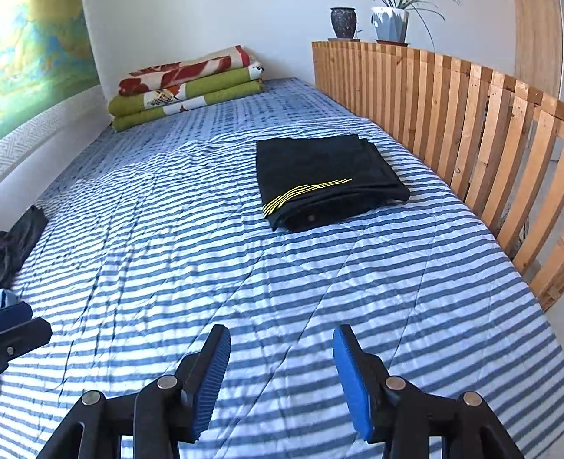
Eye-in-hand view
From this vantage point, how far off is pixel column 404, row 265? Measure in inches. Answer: 13.3 in
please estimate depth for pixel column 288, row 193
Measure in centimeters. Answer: 42.2 cm
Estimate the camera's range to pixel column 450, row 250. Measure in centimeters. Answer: 34.8 cm
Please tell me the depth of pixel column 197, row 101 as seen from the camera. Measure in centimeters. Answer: 125.9 cm
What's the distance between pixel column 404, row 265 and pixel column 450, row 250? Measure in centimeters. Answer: 9.0 cm
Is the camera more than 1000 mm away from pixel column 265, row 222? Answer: Nope
